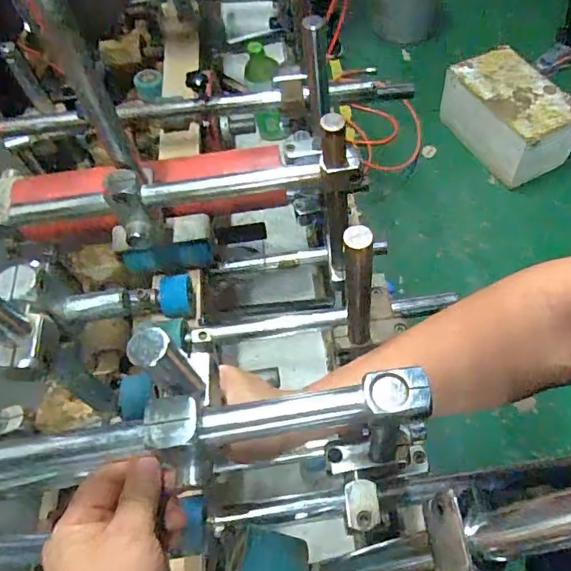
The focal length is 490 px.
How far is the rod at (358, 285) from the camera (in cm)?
46.6
